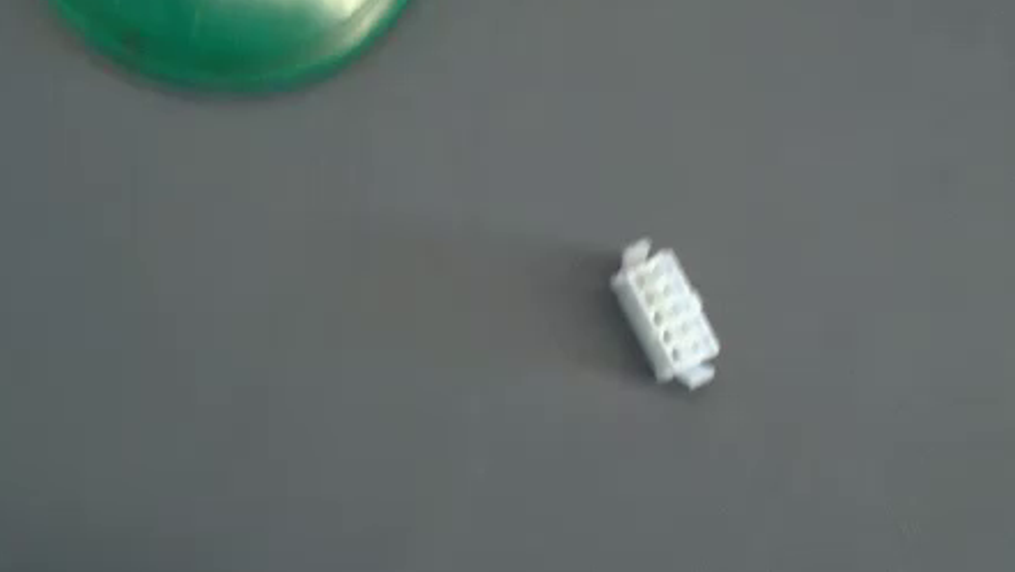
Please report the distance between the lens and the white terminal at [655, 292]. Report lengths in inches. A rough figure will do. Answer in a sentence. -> Relative to the camera, the white terminal at [655, 292] sits at a depth of 11 in.
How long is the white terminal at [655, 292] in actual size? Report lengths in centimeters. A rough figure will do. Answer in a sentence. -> In real life, the white terminal at [655, 292] is about 3 cm long.
